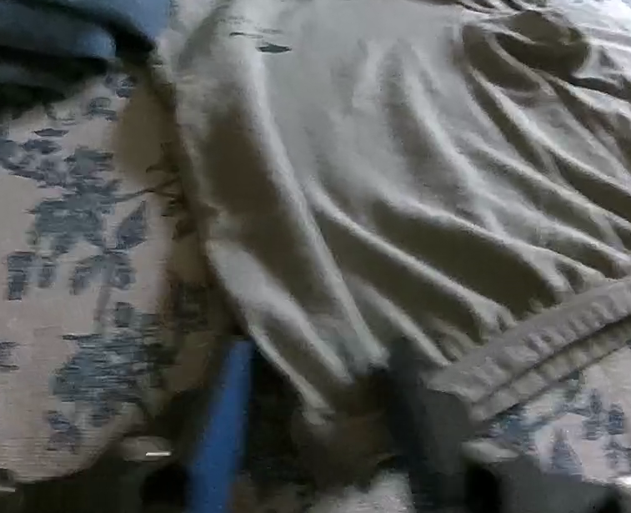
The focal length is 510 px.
Give me the depth of the spot at pixel [129, 69]. Answer: 21.0 cm
ok so the spot at pixel [31, 206] and the spot at pixel [89, 51], which one is further away from the camera in this shot Answer: the spot at pixel [89, 51]
How far does the spot at pixel [72, 500] sit from the spot at pixel [89, 51]? Answer: 17.2 cm
